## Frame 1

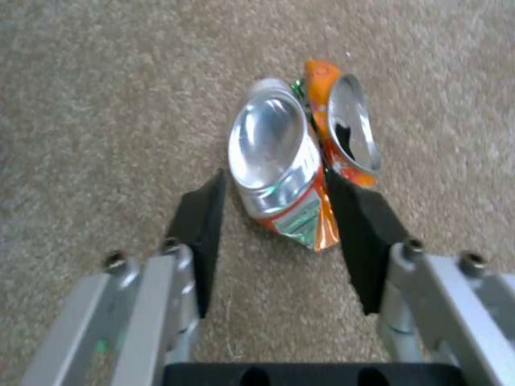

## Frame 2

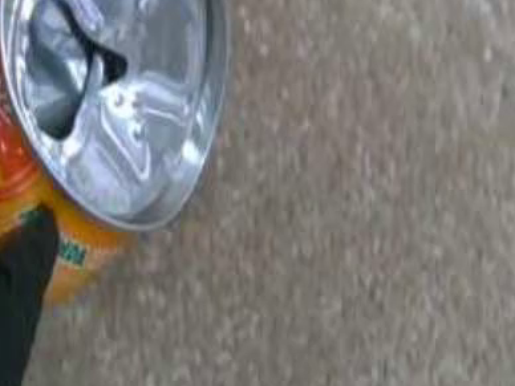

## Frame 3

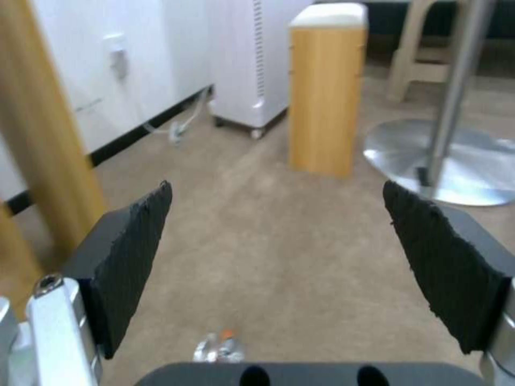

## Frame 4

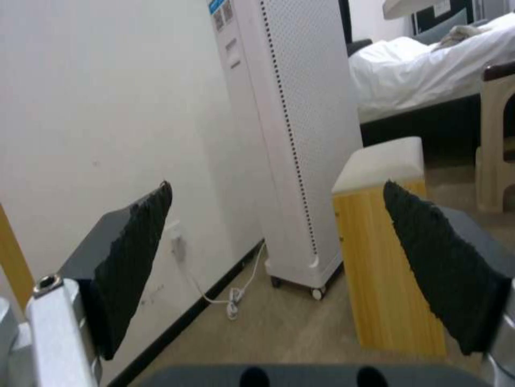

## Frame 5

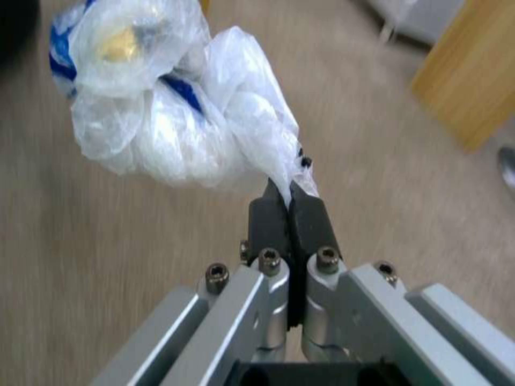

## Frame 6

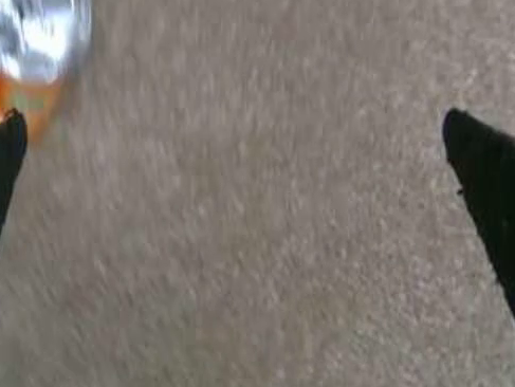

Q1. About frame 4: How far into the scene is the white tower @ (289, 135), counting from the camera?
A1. I'd estimate 964 mm.

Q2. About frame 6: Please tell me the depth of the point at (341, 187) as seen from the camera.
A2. It's 271 mm away.

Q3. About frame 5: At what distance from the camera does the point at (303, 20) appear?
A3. 679 mm, roughly.

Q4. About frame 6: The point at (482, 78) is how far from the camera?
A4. Estimated at 280 mm.

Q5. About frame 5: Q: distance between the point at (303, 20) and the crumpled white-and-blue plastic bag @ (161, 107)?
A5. ~652 mm

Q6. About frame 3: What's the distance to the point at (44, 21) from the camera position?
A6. Its depth is about 963 mm.

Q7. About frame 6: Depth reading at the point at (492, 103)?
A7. Somewhere near 280 mm.

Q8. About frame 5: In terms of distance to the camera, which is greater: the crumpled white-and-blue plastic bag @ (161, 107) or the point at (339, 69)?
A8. The point at (339, 69) sits farther back.

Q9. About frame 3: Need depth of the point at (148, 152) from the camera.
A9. It's 1260 mm away.

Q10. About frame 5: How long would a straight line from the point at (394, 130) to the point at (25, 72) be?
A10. Around 643 mm, point to point.

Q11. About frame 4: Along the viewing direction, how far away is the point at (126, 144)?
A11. The camera is 1148 mm from the point at (126, 144).

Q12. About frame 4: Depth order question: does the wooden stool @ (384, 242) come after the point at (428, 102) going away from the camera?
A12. No

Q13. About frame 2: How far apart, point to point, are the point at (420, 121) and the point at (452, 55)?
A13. It's about 21 mm.

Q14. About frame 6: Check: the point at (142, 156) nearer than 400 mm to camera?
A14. Yes

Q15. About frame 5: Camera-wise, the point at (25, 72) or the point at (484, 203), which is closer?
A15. The point at (25, 72) sits closer.

